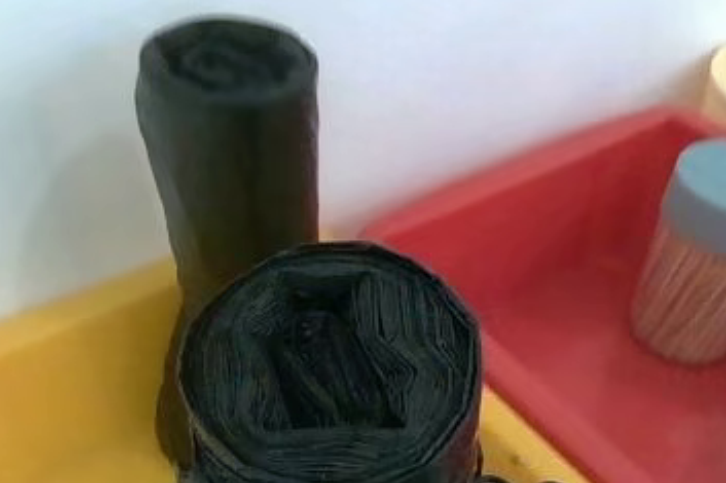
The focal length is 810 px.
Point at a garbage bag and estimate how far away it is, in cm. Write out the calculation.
Pixel: (330, 370)
Opposite edges: (190, 423), (476, 423)
Size in the image = 476 - 190 = 286 px
Real size: about 3.9 cm
Distance = focal length * real size / size in the image = 810 * 3.9 / 286 = 11.0 cm
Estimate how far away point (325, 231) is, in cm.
32.3
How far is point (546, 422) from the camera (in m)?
0.227
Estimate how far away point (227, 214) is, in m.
0.218
